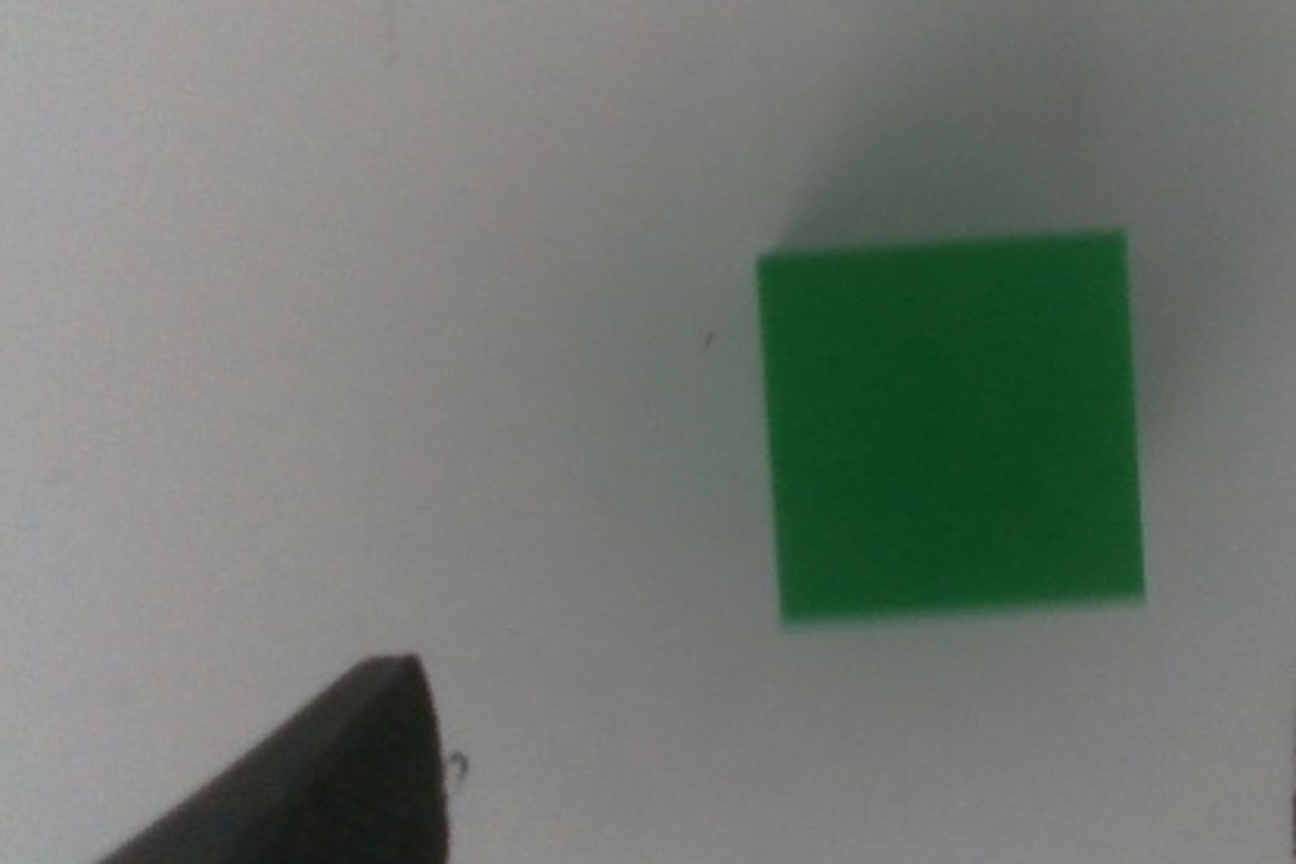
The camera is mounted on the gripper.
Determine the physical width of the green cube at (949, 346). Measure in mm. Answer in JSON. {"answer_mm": 46}
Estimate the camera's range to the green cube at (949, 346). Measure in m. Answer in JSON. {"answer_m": 0.177}
